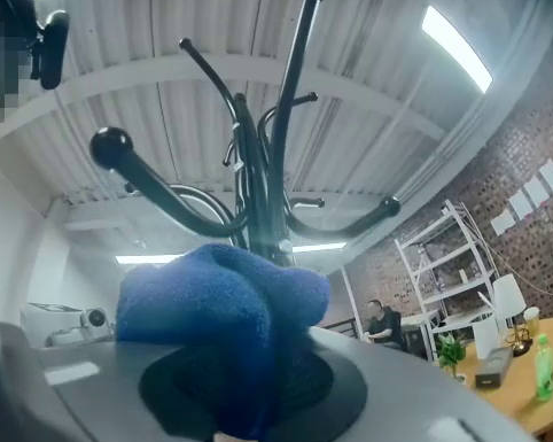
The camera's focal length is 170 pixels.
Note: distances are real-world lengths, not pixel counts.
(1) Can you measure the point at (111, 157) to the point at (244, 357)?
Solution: Approx. 0.112 meters
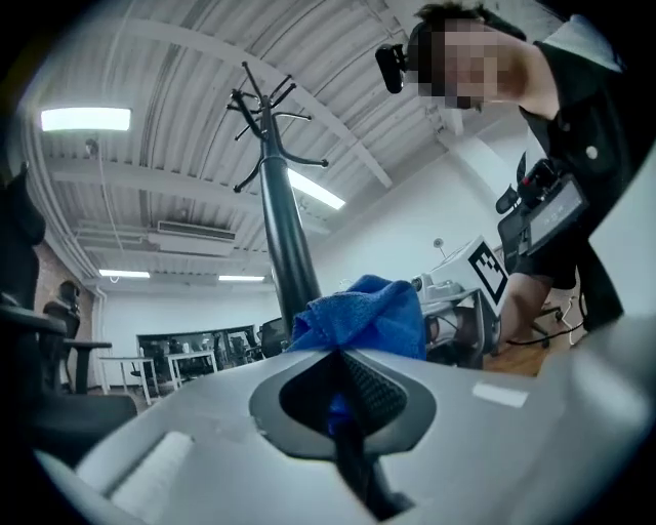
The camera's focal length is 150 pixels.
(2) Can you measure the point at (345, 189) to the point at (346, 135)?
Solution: Approx. 1.289 meters
